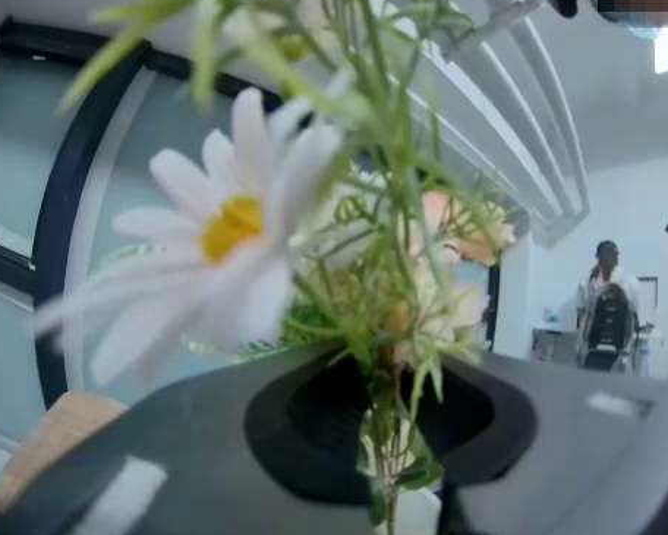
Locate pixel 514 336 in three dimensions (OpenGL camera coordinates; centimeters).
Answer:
(149.2, -65.7, -149.2)

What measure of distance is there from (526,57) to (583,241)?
8.248 feet

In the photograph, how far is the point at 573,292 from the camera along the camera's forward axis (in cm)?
166.1

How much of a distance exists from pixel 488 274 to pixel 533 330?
88.7 cm

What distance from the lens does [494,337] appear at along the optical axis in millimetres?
1650

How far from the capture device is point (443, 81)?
693 millimetres

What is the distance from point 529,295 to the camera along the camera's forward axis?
4.669 ft

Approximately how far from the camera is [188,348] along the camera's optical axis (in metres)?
0.765

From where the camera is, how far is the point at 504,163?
1.143m

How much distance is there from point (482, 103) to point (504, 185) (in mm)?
632

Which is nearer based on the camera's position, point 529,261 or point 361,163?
point 361,163

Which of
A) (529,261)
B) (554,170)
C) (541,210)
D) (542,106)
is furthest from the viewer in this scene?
(541,210)

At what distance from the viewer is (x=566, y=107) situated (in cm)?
51.9

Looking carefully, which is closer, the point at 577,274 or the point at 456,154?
the point at 456,154

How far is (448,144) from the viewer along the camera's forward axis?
85.1 cm

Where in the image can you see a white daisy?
(226, 233)

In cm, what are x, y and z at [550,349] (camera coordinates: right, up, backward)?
(211.6, -95.7, -158.0)

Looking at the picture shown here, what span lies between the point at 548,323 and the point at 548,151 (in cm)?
211.5
